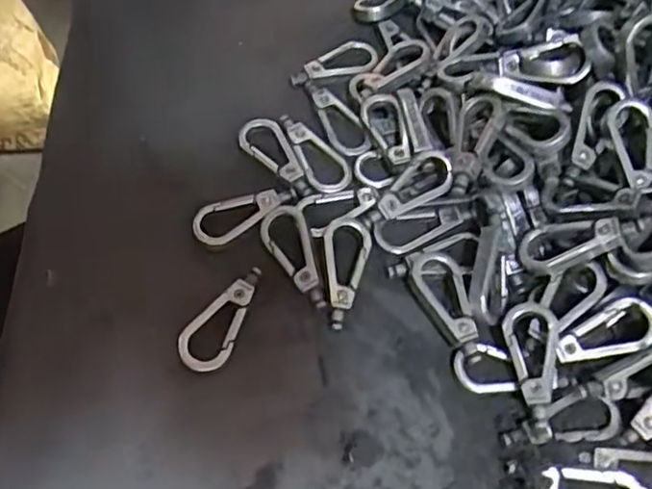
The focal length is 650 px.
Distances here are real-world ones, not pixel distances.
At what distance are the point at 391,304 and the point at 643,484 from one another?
8.9cm

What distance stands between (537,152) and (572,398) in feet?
0.260

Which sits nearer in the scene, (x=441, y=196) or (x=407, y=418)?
(x=407, y=418)

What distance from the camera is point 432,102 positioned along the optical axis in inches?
9.43

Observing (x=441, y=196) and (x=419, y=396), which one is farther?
(x=441, y=196)

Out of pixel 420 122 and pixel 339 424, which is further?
pixel 420 122

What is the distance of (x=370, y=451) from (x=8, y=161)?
3.404ft

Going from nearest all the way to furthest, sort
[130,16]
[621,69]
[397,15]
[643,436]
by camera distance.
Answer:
[643,436] → [621,69] → [397,15] → [130,16]

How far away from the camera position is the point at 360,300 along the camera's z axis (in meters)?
0.209

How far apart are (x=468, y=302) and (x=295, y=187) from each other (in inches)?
2.77

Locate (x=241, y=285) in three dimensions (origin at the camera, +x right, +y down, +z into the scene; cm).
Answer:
(-2.6, 1.3, 20.4)

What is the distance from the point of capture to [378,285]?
212mm

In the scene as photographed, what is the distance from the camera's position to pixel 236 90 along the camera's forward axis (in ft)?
0.839

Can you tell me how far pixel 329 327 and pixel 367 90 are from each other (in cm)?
9.3

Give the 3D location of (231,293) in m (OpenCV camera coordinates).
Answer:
(-0.030, 0.015, 0.203)

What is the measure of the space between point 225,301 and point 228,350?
0.016 meters

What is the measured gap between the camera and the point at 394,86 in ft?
0.798

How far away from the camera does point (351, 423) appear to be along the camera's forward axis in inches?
7.58

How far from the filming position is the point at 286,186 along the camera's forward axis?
8.83 inches

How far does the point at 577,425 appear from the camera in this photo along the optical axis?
7.56 inches

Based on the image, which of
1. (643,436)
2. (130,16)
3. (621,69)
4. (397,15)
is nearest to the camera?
(643,436)

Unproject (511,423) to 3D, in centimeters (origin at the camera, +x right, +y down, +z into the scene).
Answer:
(5.5, 5.3, 19.3)

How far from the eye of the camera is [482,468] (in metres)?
0.189
